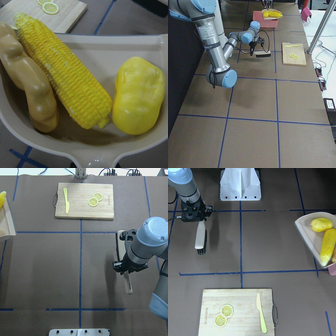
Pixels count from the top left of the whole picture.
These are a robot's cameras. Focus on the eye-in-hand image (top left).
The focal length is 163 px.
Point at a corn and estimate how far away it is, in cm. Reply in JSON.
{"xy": [66, 77], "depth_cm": 17.7}
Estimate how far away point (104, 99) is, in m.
0.175
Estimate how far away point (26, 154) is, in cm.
35.6
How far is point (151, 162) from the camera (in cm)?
38.6
